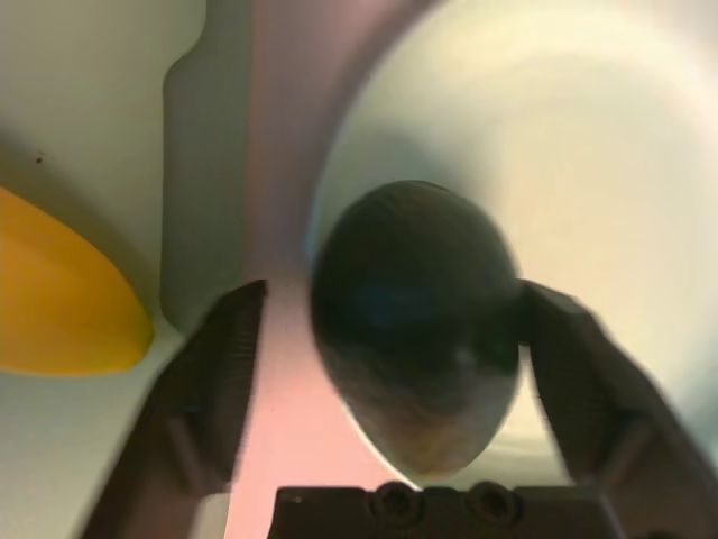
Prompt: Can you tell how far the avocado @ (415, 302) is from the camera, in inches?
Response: around 4.3 in

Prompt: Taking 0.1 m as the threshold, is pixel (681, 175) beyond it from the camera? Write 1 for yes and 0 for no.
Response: 1

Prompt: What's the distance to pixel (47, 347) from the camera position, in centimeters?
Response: around 10.7 cm

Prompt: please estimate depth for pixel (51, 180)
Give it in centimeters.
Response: around 10.8 cm

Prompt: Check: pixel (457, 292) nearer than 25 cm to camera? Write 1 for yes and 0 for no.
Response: 1

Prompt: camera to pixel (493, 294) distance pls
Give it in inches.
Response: around 4.4 in

